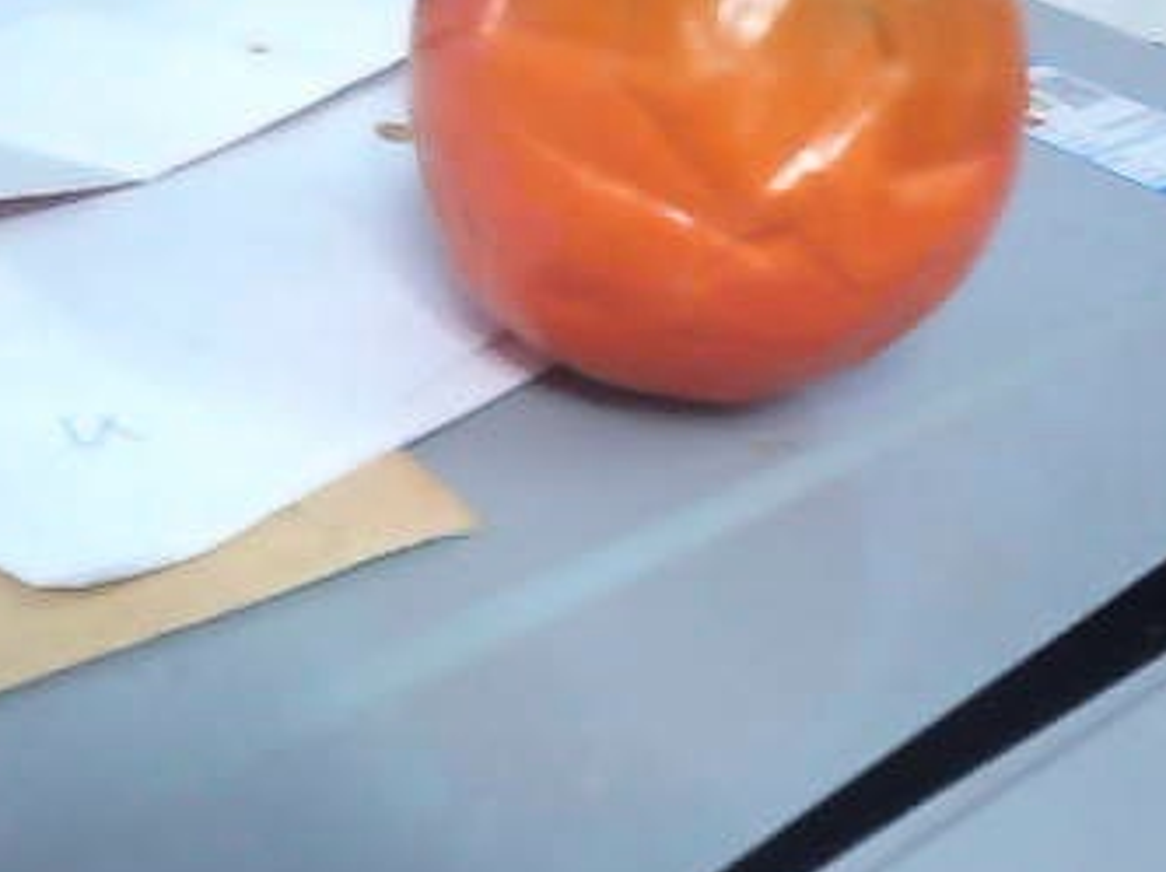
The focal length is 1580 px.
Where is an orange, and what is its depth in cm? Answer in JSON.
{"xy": [723, 71], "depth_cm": 16.5}
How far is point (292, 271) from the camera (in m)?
0.219
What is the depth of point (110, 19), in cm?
27.8
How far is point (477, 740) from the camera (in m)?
0.153
